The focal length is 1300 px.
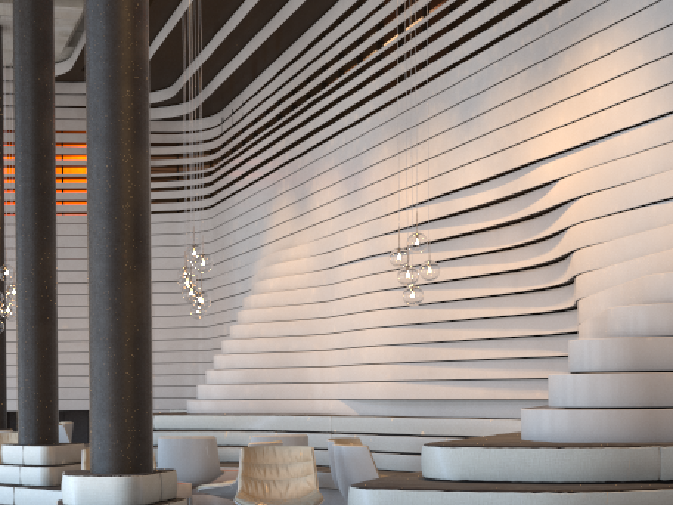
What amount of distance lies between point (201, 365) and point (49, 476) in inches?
333

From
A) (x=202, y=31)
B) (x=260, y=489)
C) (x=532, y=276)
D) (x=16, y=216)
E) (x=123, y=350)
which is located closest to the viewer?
(x=123, y=350)

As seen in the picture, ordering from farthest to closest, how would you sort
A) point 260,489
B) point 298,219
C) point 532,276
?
point 298,219 → point 532,276 → point 260,489

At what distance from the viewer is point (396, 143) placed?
12681 mm

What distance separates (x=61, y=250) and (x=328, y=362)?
706cm

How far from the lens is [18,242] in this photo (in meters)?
11.7

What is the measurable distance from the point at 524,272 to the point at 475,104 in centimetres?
144

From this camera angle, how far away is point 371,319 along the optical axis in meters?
13.2

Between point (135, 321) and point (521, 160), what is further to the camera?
point (521, 160)

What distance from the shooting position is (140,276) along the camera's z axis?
24.7 feet

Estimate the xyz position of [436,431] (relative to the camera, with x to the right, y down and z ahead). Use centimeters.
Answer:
(94, 170, 1232)

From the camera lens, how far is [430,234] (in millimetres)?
12039

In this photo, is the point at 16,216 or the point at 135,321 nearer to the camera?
the point at 135,321

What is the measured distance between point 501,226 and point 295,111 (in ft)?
17.5

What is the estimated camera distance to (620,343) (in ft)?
22.0

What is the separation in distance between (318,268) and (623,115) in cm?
626

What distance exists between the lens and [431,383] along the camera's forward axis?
40.7 feet

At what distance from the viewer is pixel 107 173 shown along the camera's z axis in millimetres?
7531

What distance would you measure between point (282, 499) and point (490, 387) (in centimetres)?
287

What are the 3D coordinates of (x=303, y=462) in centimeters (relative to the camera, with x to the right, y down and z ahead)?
(-25, 159, 975)

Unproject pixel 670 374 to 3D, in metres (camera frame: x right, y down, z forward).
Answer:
(1.64, 0.61, 6.56)

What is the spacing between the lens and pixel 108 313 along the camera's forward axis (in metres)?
7.45

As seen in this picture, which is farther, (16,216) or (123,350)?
(16,216)
